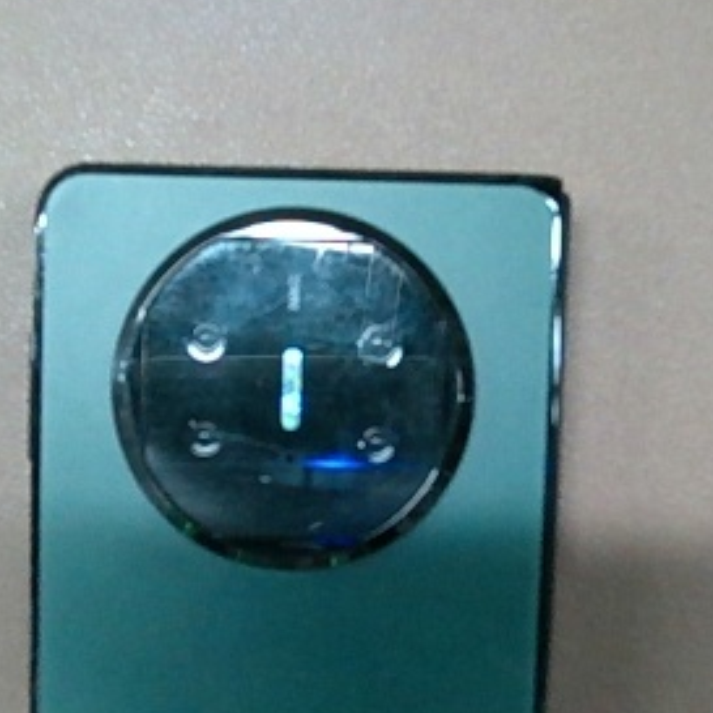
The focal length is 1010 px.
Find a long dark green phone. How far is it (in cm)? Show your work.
Location: (299, 364)
Opposite edges: (34, 627), (543, 635)
Apparent size = sqrt((543 - 34)^2 + (635 - 627)^2) = 509 px
Real size ≈ 6.9 cm
Depth = focal length * real size / apparent size = 1010 * 6.9 / 509 = 13.7 cm
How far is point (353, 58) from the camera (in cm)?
14.6
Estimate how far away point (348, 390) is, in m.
0.13
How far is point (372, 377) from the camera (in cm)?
13.3
